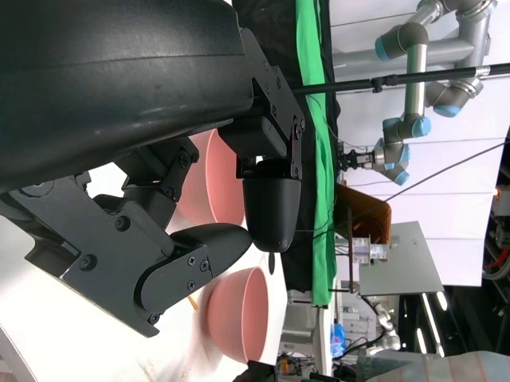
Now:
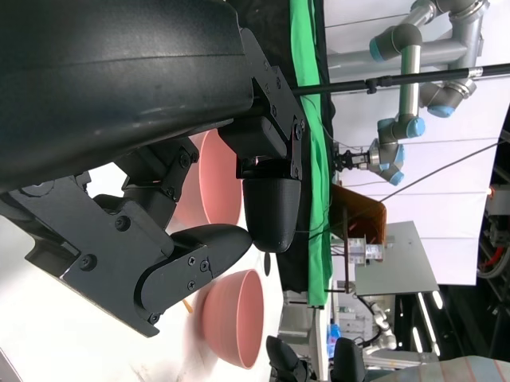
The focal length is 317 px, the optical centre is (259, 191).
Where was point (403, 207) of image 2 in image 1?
[408, 207]
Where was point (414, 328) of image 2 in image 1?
[418, 329]
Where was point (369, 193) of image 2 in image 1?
[374, 193]
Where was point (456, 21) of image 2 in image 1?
[463, 19]
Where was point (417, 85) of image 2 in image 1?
[423, 84]
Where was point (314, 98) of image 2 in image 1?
[319, 97]
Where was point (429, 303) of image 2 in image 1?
[434, 304]
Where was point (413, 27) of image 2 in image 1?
[419, 26]
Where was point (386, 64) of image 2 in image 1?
[392, 63]
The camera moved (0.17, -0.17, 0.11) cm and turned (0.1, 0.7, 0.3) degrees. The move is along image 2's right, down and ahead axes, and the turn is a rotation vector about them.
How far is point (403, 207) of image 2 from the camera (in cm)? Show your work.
In image 1: (408, 207)
Lens distortion: small
Corrected for the turn = (408, 207) rotated by (-0.1, -0.7, -0.3) degrees = (403, 207)
Parallax in x = 403 - 403 = 0 px, too small to triangulate
Depth ~ 226.4 cm
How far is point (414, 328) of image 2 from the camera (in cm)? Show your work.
In image 1: (418, 329)
Lens distortion: small
Corrected for the turn = (418, 329) rotated by (-0.1, -0.7, -0.3) degrees = (414, 328)
Parallax in x = 414 - 414 = 0 px, too small to triangulate
Depth ~ 536.4 cm
